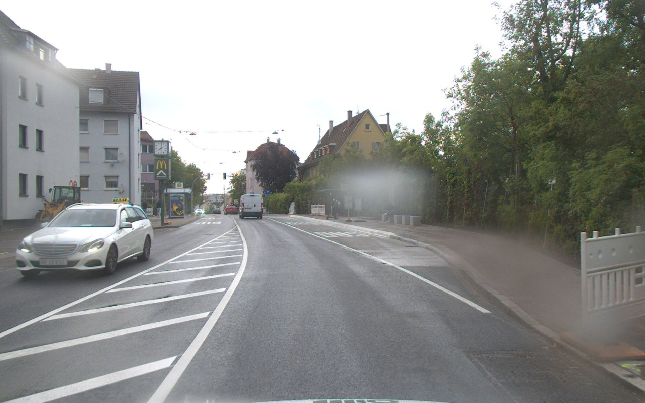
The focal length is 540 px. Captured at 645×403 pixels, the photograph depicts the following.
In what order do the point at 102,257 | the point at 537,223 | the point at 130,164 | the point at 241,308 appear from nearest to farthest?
the point at 241,308
the point at 102,257
the point at 537,223
the point at 130,164

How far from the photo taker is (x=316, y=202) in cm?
6457

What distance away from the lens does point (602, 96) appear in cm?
1194

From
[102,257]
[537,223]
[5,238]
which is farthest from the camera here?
[5,238]

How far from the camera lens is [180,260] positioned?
14247mm

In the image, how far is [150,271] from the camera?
1225 cm

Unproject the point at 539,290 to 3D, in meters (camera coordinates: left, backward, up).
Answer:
(-3.25, -8.36, -1.36)

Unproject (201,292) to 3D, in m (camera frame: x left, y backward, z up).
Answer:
(2.15, -9.20, -1.52)

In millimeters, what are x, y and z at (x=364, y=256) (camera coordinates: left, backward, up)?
(-1059, -15459, -1576)

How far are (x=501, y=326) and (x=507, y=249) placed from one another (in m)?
9.38

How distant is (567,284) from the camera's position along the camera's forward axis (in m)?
8.81

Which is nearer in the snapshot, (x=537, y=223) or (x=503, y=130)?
(x=537, y=223)

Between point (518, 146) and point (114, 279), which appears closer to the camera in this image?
point (114, 279)

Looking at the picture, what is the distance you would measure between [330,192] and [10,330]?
168ft

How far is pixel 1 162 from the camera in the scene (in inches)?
1230

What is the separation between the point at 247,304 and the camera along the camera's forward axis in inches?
314

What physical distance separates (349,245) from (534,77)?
8.86 metres

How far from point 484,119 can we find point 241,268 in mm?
13672

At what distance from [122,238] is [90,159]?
4449 cm

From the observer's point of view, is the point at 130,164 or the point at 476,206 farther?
the point at 130,164

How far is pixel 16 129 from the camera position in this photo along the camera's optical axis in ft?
105

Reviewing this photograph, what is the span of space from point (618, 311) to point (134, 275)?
9079mm

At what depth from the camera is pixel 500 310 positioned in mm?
7505
